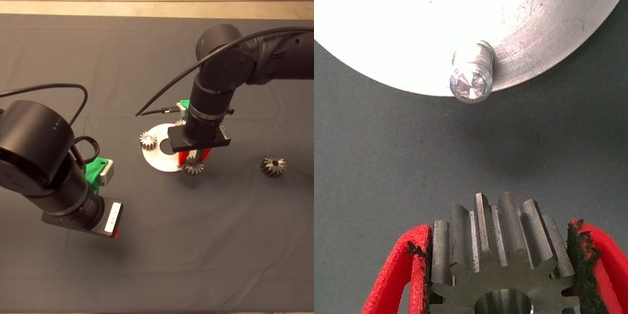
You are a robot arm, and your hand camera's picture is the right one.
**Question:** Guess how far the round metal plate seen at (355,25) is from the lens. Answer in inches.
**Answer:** 4.8in

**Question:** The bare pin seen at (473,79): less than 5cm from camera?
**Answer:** nope

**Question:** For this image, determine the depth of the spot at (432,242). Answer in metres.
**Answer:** 0.092m

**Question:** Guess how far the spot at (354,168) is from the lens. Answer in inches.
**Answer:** 6.5in

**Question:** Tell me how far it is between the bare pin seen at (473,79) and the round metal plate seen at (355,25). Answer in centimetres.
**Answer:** 4.7cm

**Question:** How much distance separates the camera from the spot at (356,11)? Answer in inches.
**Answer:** 4.7in

